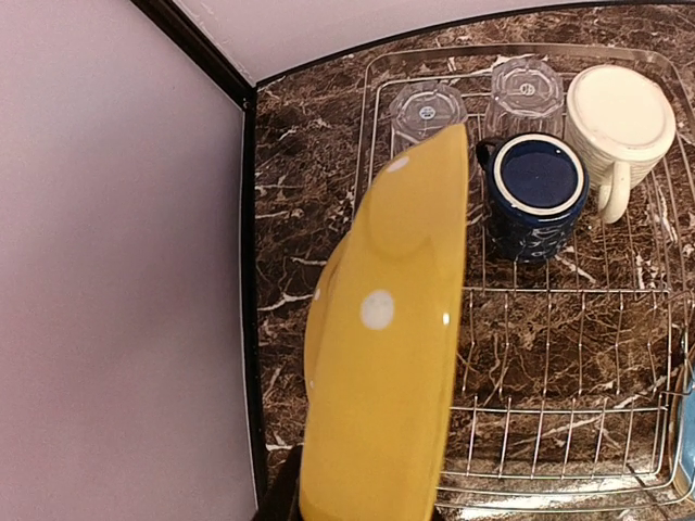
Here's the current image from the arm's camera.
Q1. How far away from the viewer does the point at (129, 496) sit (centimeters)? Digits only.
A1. 25.2

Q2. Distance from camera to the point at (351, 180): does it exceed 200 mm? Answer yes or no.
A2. yes

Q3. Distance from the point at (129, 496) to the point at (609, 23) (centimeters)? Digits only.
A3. 79.7

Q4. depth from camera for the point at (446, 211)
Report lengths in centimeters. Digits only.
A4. 6.7

